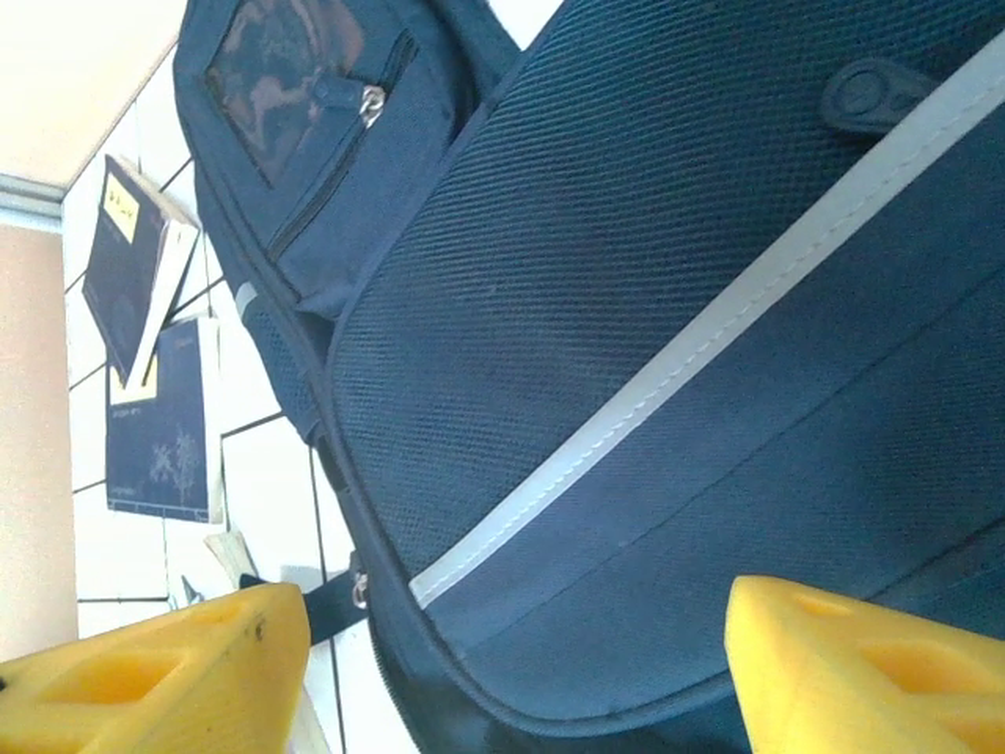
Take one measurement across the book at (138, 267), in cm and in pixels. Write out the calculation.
Actual size ~ 14.5 cm
Endpoints: (120, 376), (153, 185)
Size in pixels = sqrt((153 - 120)**2 + (376 - 185)**2) = 194 px
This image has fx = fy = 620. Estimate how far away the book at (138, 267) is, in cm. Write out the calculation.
Depth = focal length * actual size / size in pixels = 620 * 14.5 / 194 = 46.3 cm
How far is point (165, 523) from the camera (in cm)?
44.4
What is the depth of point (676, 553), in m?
0.144
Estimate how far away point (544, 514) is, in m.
0.166
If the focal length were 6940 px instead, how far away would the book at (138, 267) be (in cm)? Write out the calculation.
Depth = focal length * actual size / size in pixels = 6940 * 14.5 / 194 = 518.7 cm
